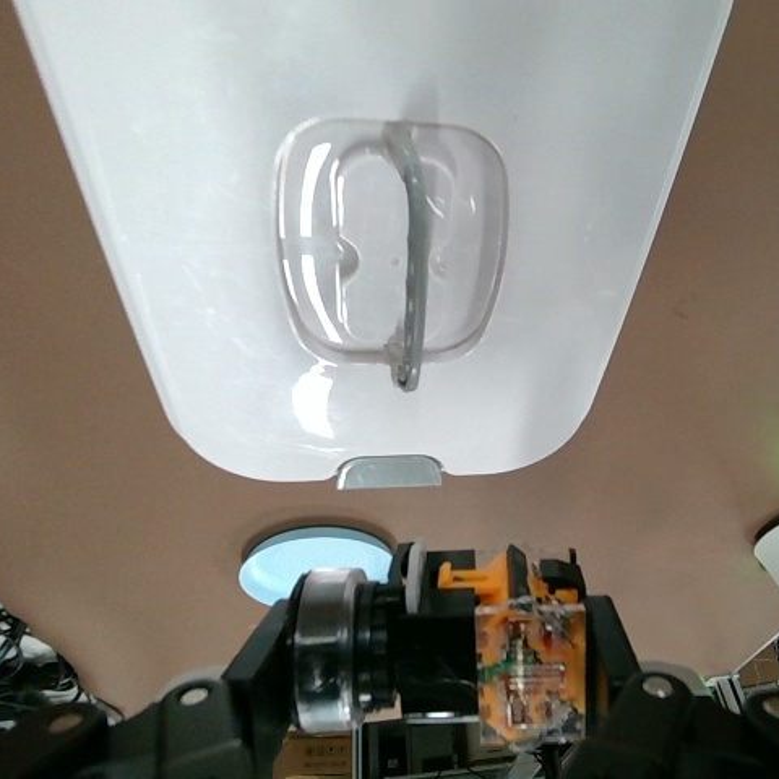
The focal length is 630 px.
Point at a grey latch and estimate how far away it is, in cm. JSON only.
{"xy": [388, 473], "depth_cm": 38.3}
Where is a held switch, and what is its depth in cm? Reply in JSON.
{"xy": [505, 641], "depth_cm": 12.8}
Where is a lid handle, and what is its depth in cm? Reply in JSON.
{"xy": [416, 244], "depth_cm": 24.4}
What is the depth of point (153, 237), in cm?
25.0
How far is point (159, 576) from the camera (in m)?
0.726
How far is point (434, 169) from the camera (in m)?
0.249
